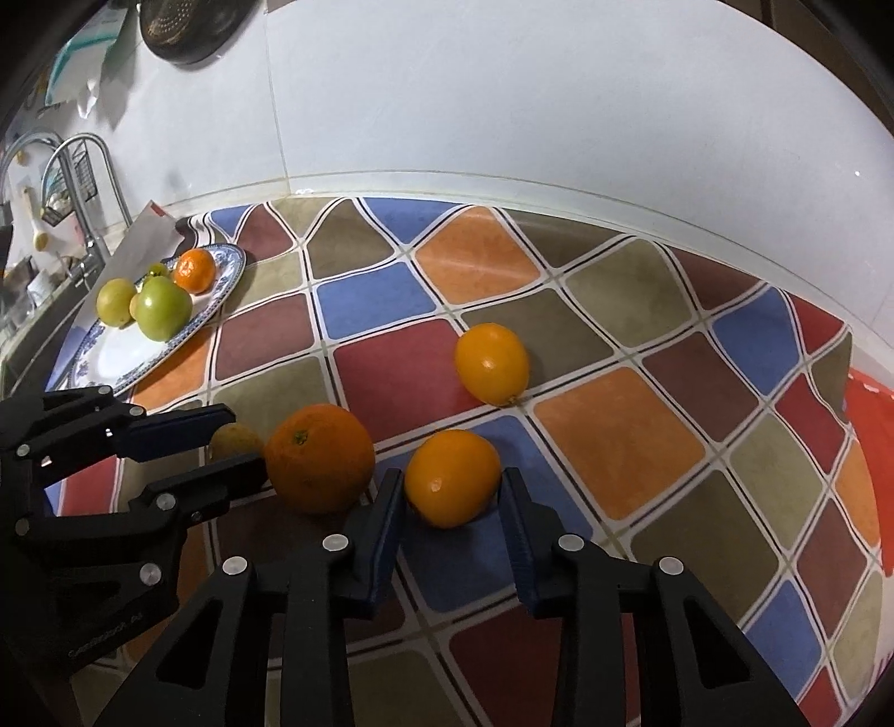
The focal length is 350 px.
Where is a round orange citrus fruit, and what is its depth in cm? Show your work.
Location: (492, 363)
Edge pixels: (467, 330), (518, 399)
Size in the image = √((518 - 467)² + (399 - 330)²) = 86 px
Physical size ≈ 3.8 cm
Distance from the camera = focal length · physical size / size in the image = 350 · 3.8 / 86 = 15.5 cm
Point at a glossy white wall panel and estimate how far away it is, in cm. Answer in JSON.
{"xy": [559, 100], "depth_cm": 15.6}
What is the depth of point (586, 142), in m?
0.17
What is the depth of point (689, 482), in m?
0.13
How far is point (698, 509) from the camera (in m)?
0.12
